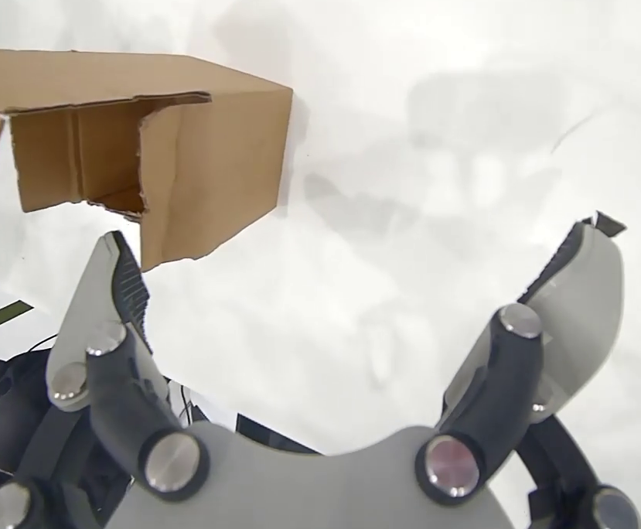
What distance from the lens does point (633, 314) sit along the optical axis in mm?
198

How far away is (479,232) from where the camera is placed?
209mm

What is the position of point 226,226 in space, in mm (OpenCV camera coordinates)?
(-53, -19, 196)

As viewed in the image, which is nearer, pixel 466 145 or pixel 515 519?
pixel 466 145

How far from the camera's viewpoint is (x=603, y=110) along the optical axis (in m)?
0.161

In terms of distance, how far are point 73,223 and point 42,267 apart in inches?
3.64

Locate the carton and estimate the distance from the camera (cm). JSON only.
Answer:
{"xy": [214, 162], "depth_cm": 16.5}

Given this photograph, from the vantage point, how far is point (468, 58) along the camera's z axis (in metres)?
0.171

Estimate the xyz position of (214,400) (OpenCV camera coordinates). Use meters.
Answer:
(-0.107, 0.132, 0.376)

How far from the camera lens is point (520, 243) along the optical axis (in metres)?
0.203

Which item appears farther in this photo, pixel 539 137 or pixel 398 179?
pixel 398 179

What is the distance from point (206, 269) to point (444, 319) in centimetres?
18.5

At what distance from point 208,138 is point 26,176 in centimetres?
8.9

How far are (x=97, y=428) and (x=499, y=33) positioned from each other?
209 mm

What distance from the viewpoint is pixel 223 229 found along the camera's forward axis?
19.4cm

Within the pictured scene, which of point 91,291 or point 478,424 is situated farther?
point 91,291

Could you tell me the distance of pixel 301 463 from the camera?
64mm

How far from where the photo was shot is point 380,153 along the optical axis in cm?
20.9
